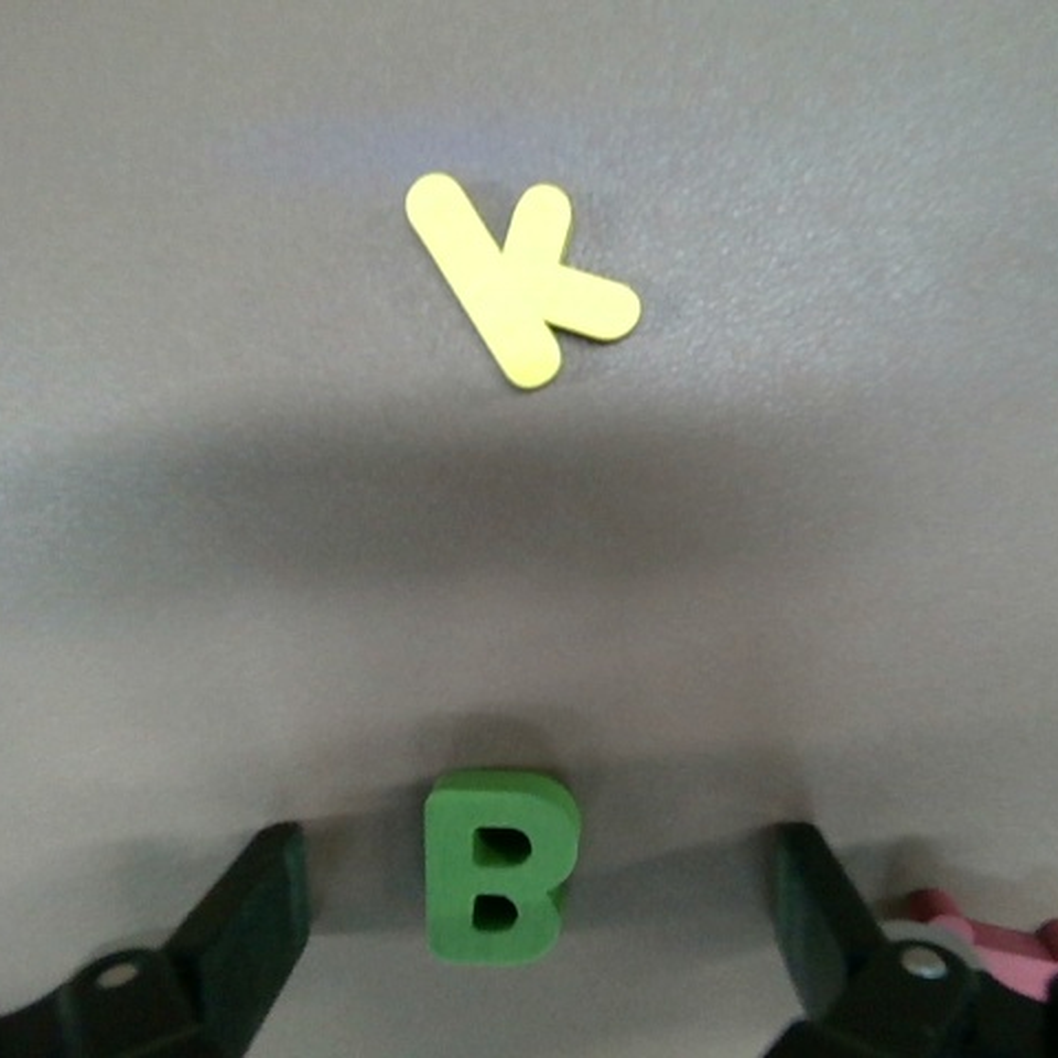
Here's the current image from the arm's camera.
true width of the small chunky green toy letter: 2.3 cm
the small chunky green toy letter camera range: 14.0 cm
